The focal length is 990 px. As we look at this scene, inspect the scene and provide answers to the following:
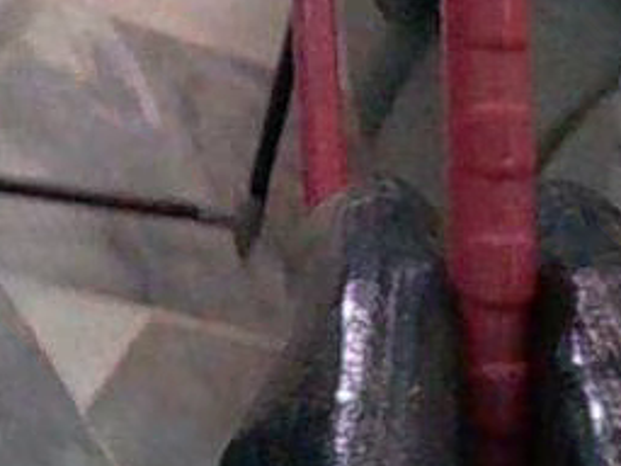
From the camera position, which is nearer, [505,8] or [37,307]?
[505,8]

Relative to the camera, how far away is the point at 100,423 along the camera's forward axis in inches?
32.46

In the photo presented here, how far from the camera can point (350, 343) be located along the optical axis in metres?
0.066

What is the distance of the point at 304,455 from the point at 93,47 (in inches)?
38.35

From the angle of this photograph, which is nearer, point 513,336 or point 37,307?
point 513,336

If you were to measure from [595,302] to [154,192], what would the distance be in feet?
2.881

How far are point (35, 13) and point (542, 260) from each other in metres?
0.989

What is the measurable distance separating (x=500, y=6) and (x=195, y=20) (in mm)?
993

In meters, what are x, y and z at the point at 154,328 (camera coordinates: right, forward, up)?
(-0.133, 0.870, -0.080)

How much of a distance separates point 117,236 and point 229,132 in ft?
0.522

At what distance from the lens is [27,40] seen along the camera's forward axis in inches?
38.43

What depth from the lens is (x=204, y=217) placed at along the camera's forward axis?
90.6cm

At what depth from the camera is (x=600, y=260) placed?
0.235 feet

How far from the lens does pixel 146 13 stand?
3.362 feet

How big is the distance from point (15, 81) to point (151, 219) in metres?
0.192

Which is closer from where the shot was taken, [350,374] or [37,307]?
[350,374]

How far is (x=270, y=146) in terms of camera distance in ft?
2.961

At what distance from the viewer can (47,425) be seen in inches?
32.05

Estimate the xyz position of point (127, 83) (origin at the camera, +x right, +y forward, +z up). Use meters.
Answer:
(-0.179, 0.980, 0.148)

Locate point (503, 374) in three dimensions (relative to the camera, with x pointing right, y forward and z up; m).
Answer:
(0.014, 0.073, -0.010)

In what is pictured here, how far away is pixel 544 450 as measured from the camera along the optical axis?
6.7cm
